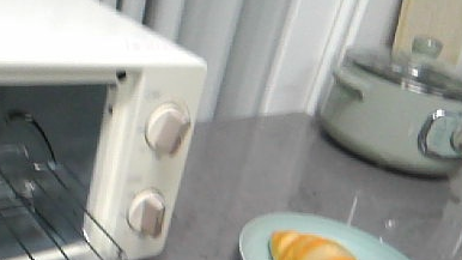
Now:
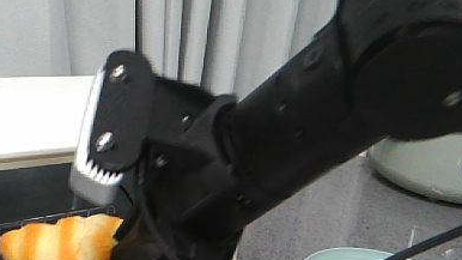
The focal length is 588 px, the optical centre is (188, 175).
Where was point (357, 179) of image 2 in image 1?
[304, 138]
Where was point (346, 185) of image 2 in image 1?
[292, 143]
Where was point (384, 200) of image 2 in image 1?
[332, 164]
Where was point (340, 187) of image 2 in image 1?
[287, 146]
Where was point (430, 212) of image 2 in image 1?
[377, 180]
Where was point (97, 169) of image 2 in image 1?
moved
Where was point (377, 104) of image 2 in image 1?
moved
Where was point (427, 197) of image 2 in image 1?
[376, 163]
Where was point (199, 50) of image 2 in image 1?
out of view
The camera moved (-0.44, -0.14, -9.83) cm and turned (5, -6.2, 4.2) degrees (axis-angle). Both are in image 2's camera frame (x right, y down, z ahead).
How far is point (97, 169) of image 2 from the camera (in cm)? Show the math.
Same point in image 1: it moved, so can't triangulate
Depth by eye ~ 27.3 cm
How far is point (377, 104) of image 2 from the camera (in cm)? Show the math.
Same point in image 1: it moved, so can't triangulate
Depth by eye ~ 24.6 cm
